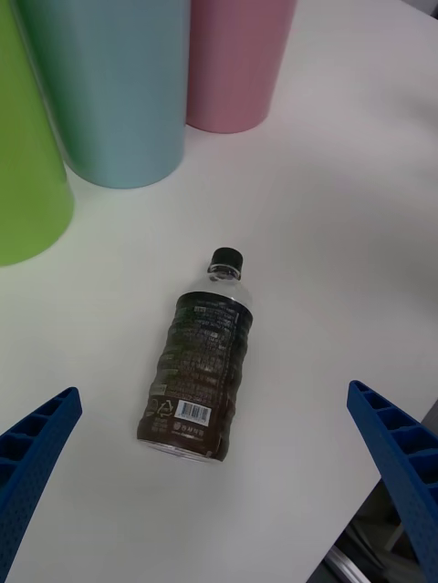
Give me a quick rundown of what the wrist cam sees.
A small clear bottle with a dark cap and dark printed label lies on a white surface, between two blue gripper fingers. Green, light blue and pink cylindrical items stand at the top left. Some dark, blurry clutter shows past the surface edge at the bottom right.
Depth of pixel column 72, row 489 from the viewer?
around 26 cm
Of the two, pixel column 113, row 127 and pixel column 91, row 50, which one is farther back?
pixel column 113, row 127
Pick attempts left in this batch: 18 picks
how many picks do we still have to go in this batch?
There are 18 picks left in this batch.
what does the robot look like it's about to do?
Probably pick up an item
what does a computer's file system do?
It organizes how files are stored, named and found on a storage device.
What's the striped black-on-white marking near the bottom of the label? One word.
Barcode
